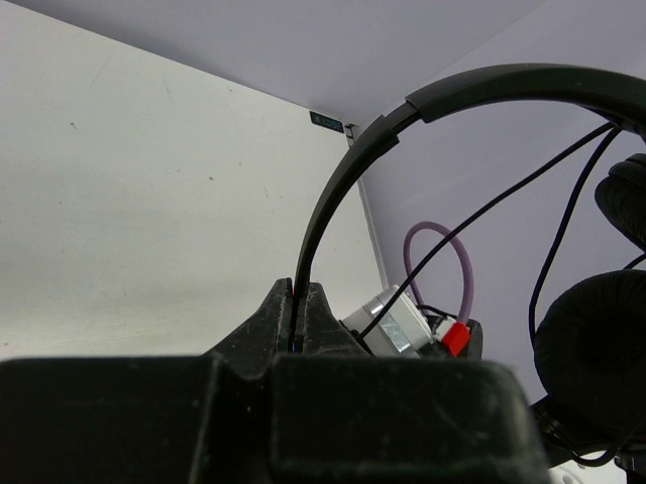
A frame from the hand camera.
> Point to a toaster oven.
There isn't a toaster oven in this view.
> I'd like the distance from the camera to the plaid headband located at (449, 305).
I can't tell, because I don't see any plaid headband.
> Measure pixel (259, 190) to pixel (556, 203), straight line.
53.2 cm
